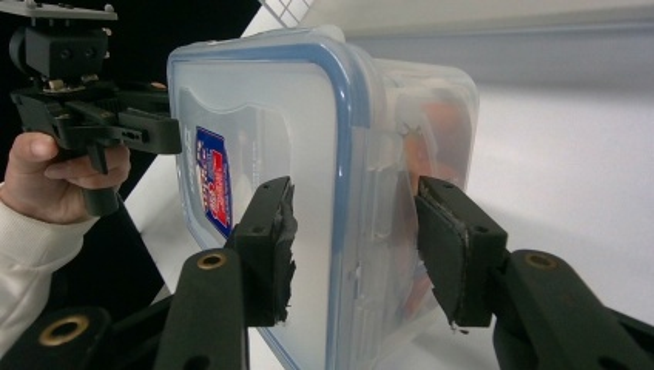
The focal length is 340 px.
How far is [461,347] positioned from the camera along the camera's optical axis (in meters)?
0.156

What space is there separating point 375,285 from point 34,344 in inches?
2.75

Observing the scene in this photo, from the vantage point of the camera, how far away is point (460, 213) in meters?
0.077

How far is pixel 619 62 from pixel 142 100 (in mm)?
308

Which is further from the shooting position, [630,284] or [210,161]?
[210,161]

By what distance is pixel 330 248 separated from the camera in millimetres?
88

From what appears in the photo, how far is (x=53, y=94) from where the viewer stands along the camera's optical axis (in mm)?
235

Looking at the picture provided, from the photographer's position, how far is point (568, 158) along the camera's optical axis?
0.163m

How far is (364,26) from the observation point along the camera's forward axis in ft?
1.040

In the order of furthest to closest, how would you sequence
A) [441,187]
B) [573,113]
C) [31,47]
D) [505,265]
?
[31,47]
[573,113]
[441,187]
[505,265]

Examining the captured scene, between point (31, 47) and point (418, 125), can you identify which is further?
point (31, 47)

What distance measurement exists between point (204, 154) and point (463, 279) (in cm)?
16.9

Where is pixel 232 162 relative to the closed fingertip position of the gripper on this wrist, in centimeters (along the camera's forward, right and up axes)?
(5.9, -5.7, 1.8)

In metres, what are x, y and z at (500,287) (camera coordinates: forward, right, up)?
(0.067, 0.035, -0.021)

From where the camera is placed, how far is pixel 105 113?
0.214 metres

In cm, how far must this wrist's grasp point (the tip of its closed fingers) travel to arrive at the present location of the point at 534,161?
11.7

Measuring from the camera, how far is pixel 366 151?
80 mm

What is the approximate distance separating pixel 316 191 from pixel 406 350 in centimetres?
12.0

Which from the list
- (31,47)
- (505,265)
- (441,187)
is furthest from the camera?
(31,47)

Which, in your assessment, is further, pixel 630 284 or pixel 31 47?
pixel 31 47

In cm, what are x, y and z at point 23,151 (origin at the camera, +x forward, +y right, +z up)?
(22.9, -20.8, 2.3)

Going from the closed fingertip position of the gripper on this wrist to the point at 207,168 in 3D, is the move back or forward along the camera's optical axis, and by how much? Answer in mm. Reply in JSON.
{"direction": "forward", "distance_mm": 87}

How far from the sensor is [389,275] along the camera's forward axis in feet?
0.308

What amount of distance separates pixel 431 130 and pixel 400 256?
0.126 feet

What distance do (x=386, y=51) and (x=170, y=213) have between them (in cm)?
30.2

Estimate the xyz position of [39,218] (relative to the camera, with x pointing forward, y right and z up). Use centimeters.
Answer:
(28.7, -24.7, -2.9)

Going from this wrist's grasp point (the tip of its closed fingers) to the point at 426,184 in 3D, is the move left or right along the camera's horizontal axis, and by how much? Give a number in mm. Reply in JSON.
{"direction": "right", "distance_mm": 19}
